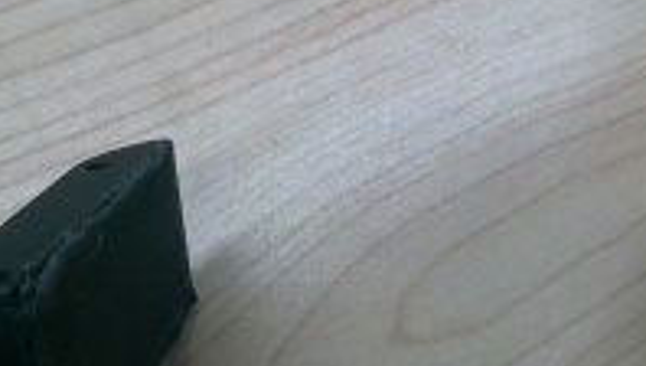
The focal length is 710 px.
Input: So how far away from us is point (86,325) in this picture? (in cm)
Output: 7.4 cm
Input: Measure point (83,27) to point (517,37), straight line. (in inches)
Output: 2.9 in
